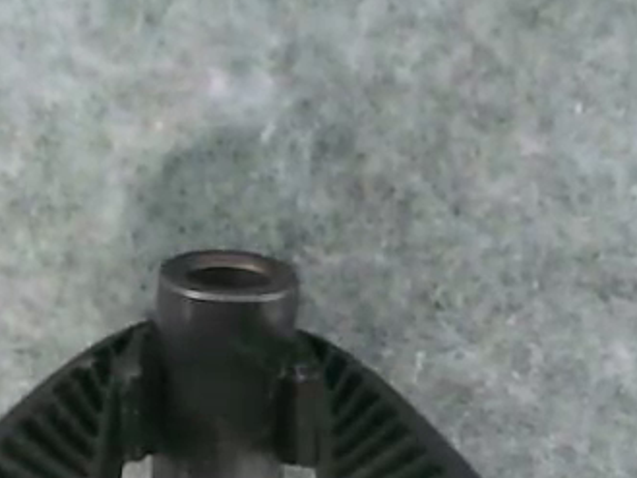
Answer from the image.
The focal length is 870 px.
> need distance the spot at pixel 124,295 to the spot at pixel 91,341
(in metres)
0.008 m.
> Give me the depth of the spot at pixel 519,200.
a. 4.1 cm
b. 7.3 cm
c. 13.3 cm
c
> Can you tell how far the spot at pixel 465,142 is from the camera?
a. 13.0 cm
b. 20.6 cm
a
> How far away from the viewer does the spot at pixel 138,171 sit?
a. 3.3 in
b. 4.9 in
b
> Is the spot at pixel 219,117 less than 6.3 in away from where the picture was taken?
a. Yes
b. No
a
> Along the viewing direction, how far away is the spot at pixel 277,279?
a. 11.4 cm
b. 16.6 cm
a
